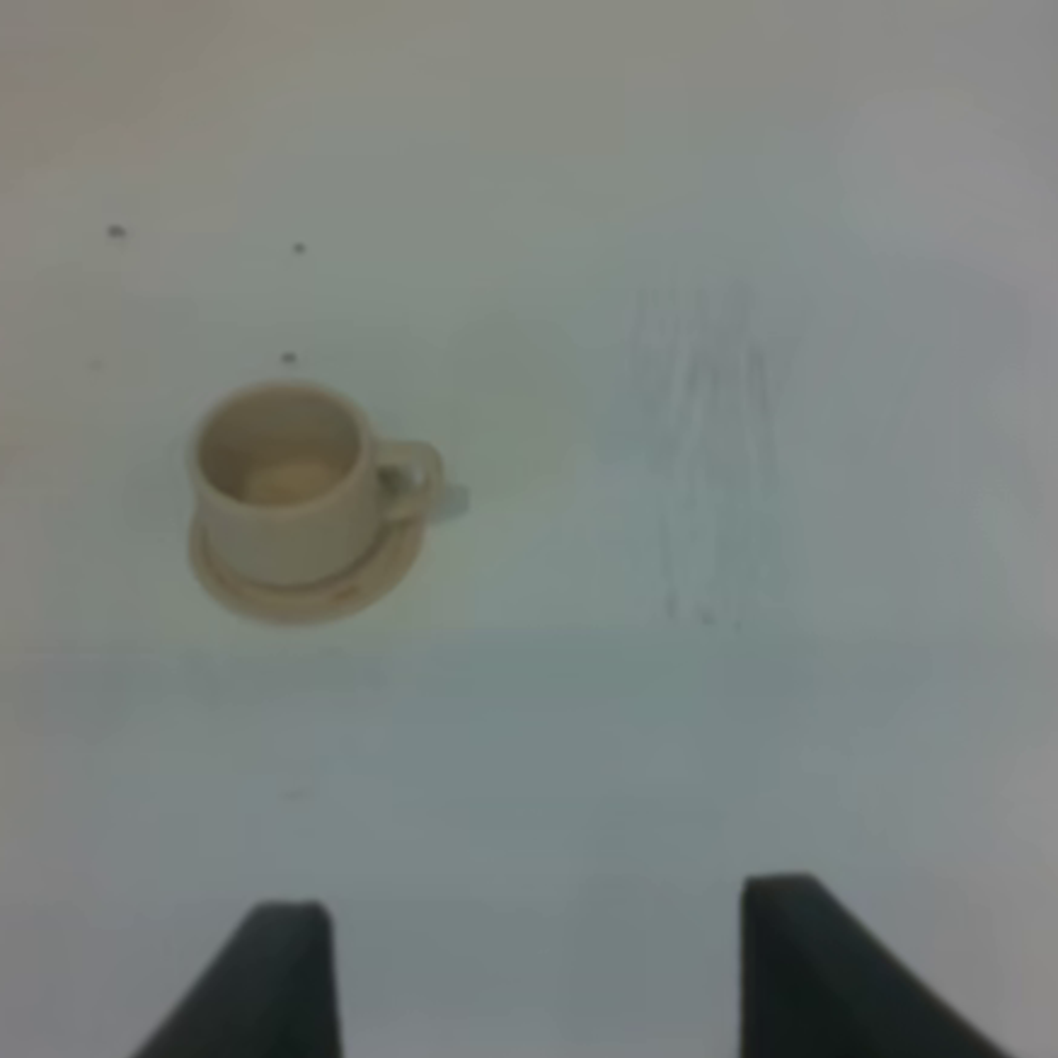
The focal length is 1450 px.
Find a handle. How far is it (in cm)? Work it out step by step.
Pixel: (407, 461)
Edges: (407, 441), (417, 515)
Apparent size = sqrt((417 - 407)^2 + (515 - 441)^2) = 75 px
Actual size: about 2.4 cm
Distance = focal length * actual size / apparent size = 1450 * 2.4 / 75 = 46.4 cm
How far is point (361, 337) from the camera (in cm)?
54.0
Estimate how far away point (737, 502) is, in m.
0.482
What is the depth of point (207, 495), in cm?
42.8
